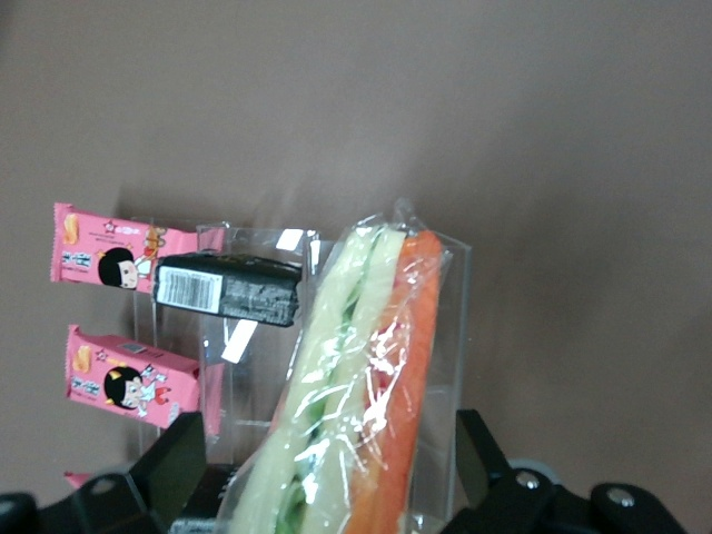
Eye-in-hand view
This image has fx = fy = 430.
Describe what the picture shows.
A robot gripper's black jaws are near a clear plastic holder with wrapped snacks and a larger plastic-wrapped food item, against a plain greyish-brown surface.

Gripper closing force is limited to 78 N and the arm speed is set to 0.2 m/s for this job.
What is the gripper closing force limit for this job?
The gripper closing force is limited to 78 N.

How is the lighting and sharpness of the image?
The lighting is rather dim with bright glare on the plastic, and the image is a little soft.

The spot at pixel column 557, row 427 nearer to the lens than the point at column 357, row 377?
no

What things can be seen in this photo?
There are pink snack packets, a dark package with a barcode, a clear plastic holder, a plastic-wrapped food item, and black gripper parts.

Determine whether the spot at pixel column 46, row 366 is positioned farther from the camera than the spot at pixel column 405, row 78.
yes

